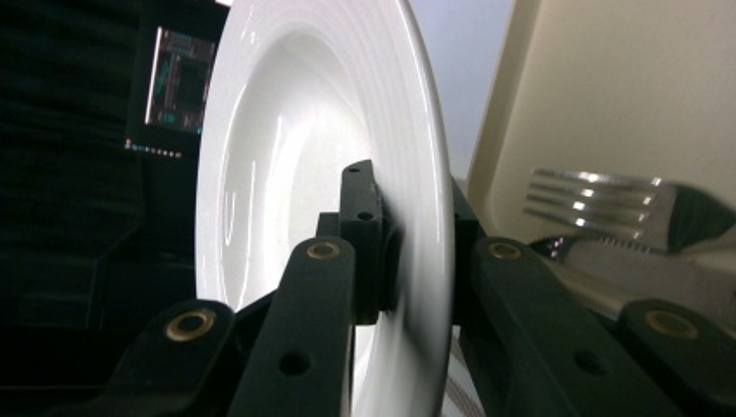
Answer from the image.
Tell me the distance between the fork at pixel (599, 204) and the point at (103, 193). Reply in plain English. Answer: Roughly 2.182 metres.
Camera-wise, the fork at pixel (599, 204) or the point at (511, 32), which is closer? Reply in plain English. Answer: The fork at pixel (599, 204), I think.
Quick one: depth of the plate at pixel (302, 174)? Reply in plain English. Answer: 0.203 metres.
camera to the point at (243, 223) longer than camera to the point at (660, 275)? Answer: Yes.
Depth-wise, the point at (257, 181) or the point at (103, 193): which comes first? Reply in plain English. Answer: The point at (257, 181) is closer.
